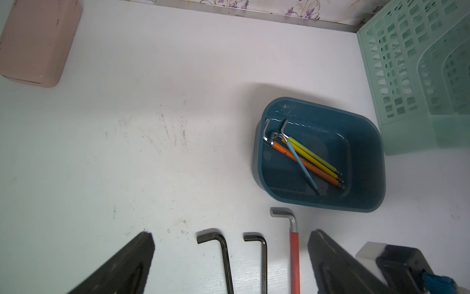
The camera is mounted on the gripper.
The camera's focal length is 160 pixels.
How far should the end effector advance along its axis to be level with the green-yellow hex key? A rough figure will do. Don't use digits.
nine inches
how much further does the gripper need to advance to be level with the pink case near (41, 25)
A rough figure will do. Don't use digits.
ten inches
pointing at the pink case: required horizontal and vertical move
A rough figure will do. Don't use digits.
twelve inches left and five inches up
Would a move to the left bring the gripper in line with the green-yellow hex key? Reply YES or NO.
NO
